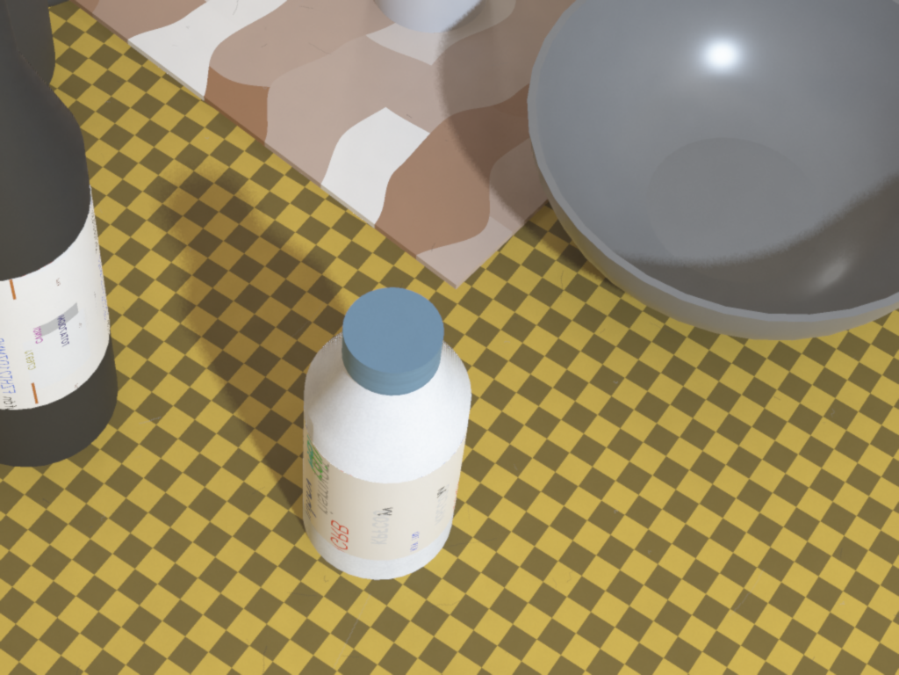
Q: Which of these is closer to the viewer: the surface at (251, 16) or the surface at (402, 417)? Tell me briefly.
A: The surface at (402, 417) is nearer.
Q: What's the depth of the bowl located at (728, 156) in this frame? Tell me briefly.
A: About 30.1 in.
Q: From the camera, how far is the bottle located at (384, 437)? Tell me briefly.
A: 23.4 in from the camera.
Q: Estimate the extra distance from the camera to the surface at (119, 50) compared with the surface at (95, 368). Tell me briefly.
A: Close to 4.9 in.
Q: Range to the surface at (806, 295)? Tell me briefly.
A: Depth: 28.8 in.
